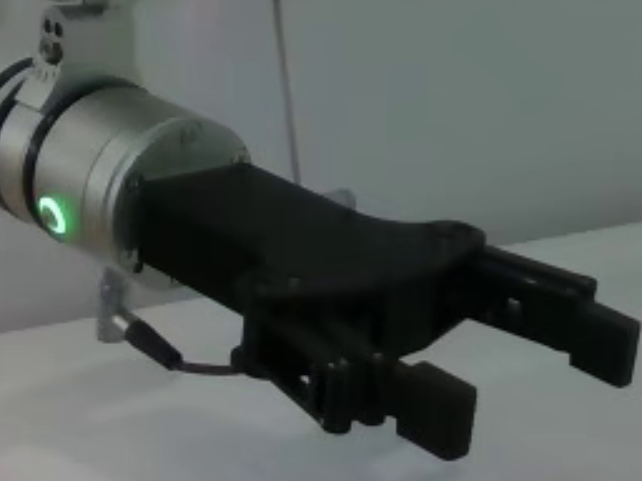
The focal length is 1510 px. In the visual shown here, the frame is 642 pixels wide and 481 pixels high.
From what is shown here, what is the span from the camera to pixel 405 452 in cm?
58.6

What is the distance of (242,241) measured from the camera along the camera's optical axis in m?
0.417

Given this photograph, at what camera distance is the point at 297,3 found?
31.81 inches

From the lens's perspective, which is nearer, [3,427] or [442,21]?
[3,427]

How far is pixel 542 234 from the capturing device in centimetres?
88.4

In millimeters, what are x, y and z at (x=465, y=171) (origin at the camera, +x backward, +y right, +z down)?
(-860, 82, -39)

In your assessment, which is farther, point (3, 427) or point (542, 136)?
point (542, 136)

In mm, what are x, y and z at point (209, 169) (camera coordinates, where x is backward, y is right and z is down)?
(-467, -34, -22)

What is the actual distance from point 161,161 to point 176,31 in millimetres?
354

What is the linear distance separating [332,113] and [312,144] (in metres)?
0.020

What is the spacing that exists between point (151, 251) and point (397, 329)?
0.269 feet

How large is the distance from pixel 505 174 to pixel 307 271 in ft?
1.582

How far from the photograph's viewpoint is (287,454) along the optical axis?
0.596m

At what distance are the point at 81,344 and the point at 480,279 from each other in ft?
1.201

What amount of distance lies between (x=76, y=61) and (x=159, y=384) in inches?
9.85

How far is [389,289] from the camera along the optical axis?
0.399m

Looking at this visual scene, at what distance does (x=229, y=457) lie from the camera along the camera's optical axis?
0.599 metres

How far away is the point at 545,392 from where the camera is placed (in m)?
0.630

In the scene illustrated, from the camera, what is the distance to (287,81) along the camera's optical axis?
818 mm

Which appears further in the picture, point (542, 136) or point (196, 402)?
point (542, 136)

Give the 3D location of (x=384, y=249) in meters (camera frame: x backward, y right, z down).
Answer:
(-0.414, 0.017, 0.002)
